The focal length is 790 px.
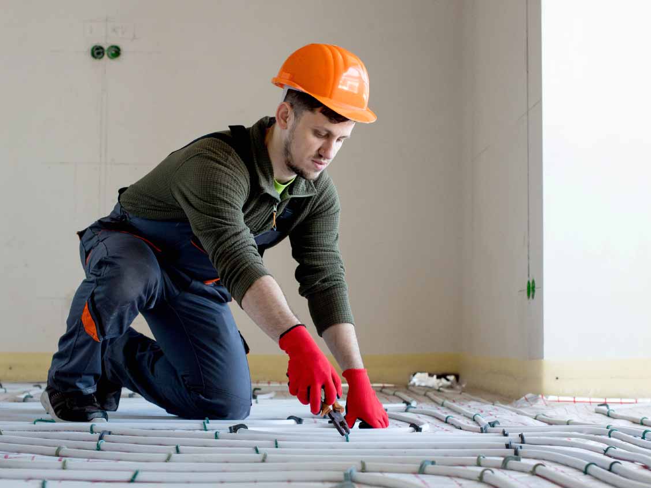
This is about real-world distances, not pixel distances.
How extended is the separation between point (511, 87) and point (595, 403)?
1377 mm

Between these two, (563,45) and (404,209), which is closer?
(563,45)

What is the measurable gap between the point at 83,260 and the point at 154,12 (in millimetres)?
2120

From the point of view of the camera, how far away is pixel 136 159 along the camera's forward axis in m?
4.01

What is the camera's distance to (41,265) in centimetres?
398

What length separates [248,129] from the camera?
214cm

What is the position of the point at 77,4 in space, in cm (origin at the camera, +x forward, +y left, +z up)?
(408, 125, 121)

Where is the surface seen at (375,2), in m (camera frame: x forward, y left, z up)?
(4.11, -0.26, 1.26)

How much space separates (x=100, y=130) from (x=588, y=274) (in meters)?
2.47

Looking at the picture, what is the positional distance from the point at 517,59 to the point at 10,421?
2.36 meters

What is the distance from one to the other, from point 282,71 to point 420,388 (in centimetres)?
208

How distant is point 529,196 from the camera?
3.12 metres

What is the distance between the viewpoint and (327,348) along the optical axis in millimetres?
4029

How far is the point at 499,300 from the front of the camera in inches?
136

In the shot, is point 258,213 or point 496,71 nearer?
point 258,213

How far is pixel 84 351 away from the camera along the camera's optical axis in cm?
214

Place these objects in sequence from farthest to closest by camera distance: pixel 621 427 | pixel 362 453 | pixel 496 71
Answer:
1. pixel 496 71
2. pixel 621 427
3. pixel 362 453

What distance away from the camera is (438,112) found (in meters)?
4.10

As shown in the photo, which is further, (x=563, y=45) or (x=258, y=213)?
(x=563, y=45)

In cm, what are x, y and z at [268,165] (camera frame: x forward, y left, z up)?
(203, 15, 20)

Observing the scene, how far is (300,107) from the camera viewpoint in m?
1.94

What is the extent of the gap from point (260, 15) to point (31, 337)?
77.8 inches

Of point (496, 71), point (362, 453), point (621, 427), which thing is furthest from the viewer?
point (496, 71)
